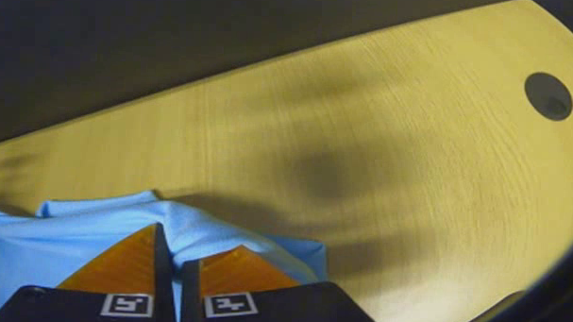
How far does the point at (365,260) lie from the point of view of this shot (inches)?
Depth: 7.2 in.
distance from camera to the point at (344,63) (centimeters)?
Close to 26.3 cm.
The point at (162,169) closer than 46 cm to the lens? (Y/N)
Y
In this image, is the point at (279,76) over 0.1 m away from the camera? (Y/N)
Y
